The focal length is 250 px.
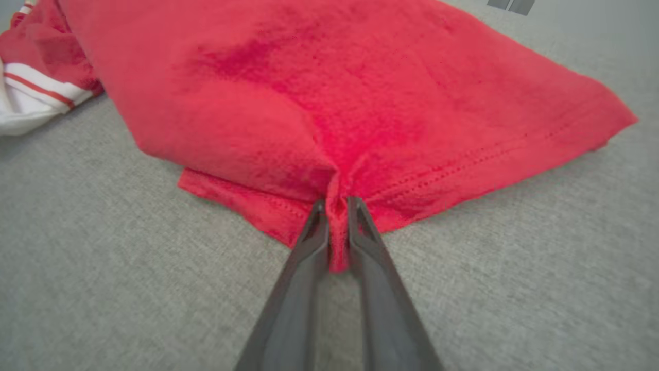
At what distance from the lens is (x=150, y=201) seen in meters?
0.111

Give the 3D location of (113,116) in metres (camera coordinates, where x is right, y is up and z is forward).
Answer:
(-0.121, 0.039, 0.140)

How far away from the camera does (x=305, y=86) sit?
0.374ft

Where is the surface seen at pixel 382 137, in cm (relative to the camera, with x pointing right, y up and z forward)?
(2.3, 2.0, 10.7)

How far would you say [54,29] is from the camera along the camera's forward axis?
0.140m

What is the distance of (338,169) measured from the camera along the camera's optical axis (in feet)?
0.319

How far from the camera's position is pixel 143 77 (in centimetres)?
9.9

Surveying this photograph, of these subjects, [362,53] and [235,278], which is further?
[362,53]

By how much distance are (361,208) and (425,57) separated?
8.4 centimetres

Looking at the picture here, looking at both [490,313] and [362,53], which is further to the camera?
[362,53]

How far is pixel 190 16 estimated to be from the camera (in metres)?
0.109

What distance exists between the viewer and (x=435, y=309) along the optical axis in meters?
0.086

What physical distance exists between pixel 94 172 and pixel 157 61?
67 mm

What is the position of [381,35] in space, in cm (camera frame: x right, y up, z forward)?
(2.6, 7.3, 12.2)

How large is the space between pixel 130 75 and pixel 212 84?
3.5cm

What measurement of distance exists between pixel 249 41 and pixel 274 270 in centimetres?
9.5

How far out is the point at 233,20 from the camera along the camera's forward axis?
0.359 feet

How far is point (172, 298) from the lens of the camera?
0.092 m

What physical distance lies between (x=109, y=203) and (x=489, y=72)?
18.3 centimetres

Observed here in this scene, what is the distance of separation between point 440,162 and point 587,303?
0.234 feet
